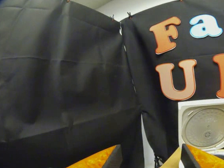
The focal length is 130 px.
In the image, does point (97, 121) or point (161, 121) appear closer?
point (97, 121)

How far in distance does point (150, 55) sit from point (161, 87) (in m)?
0.329

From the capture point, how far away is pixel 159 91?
1.024m

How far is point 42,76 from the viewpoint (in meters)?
0.597

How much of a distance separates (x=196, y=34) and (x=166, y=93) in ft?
1.887

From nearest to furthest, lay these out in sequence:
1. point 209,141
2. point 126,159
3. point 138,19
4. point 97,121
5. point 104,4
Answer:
point 209,141 → point 97,121 → point 126,159 → point 138,19 → point 104,4

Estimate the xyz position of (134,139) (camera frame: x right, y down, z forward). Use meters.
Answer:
(0.180, 0.572, 1.031)

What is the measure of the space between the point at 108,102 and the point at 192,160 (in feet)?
2.730

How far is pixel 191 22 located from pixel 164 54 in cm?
37.9

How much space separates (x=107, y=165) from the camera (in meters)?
0.095

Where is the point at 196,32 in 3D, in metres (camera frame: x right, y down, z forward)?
(0.561, -0.448, 0.682)

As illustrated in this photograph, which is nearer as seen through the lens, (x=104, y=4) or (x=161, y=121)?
(x=161, y=121)

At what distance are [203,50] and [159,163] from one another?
1298 mm

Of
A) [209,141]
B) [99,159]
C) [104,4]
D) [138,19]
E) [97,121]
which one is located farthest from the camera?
[104,4]

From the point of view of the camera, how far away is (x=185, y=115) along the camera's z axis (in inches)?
14.28

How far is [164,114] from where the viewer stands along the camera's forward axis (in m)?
0.994

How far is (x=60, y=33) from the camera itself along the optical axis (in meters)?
0.713

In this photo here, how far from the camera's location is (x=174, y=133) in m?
0.901

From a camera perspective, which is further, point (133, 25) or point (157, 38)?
point (133, 25)

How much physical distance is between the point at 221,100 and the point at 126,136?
816mm

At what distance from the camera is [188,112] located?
356 millimetres

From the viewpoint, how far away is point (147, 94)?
43.44 inches

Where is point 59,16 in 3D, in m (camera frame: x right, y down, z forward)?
(-0.405, -0.520, 0.710)
